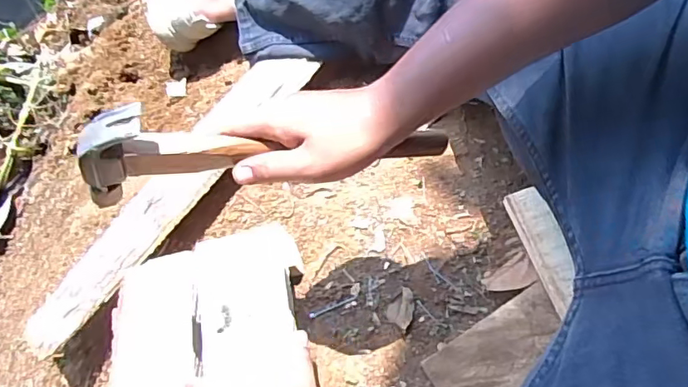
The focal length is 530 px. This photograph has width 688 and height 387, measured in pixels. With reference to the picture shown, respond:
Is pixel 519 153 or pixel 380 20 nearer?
pixel 519 153

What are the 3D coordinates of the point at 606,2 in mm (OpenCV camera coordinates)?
(162, -118, 325)

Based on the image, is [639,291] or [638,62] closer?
[639,291]

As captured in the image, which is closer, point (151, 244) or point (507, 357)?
point (507, 357)

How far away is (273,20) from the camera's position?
65.5cm

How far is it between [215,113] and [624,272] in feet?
1.70

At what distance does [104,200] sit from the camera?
0.40 meters

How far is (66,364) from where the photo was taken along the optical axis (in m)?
0.64

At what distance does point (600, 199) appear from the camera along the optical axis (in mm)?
379

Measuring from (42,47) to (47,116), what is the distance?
26.5cm

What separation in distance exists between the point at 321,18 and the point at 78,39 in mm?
522

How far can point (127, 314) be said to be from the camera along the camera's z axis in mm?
549

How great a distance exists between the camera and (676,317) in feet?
0.99

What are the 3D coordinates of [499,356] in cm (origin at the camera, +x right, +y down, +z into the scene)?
(14.8, 15.4, 49.9)

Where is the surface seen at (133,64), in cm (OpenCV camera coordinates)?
(-32.1, -19.6, 80.2)

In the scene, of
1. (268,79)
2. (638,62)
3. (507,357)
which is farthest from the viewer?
(268,79)

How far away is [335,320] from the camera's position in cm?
55.0

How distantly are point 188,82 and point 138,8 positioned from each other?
18.8 cm

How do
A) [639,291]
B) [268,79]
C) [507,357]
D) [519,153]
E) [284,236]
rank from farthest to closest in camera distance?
[268,79], [284,236], [507,357], [519,153], [639,291]

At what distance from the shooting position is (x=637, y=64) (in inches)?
15.74

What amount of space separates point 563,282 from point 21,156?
32.73 inches

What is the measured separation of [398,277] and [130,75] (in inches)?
20.54

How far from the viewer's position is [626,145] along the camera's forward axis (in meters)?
0.39
